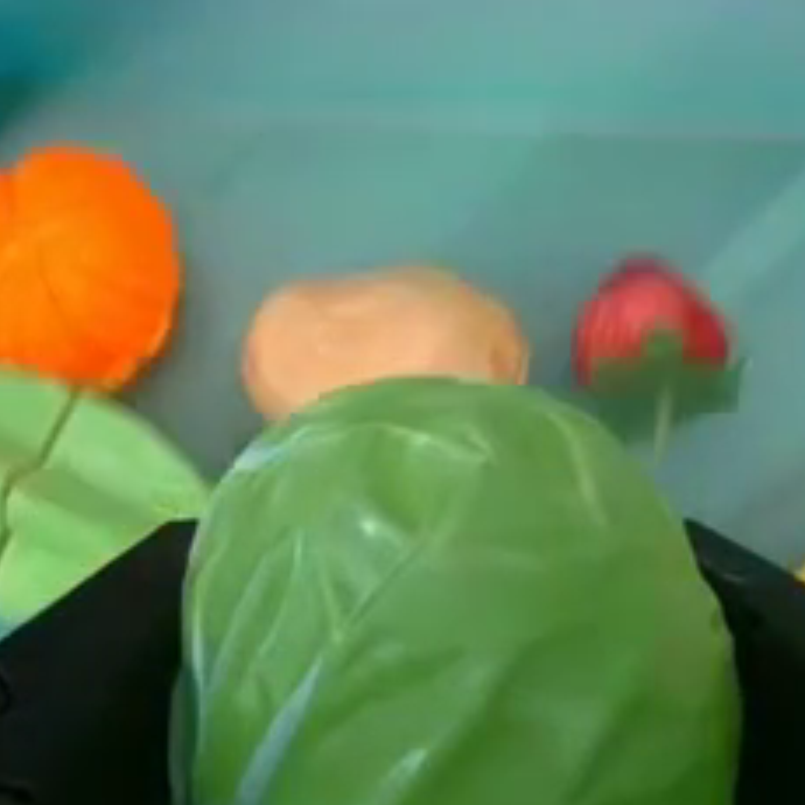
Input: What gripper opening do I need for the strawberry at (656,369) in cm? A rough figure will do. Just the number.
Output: 3
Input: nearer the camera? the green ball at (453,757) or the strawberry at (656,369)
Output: green ball
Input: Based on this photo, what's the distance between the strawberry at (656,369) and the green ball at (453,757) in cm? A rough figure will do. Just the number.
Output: 17
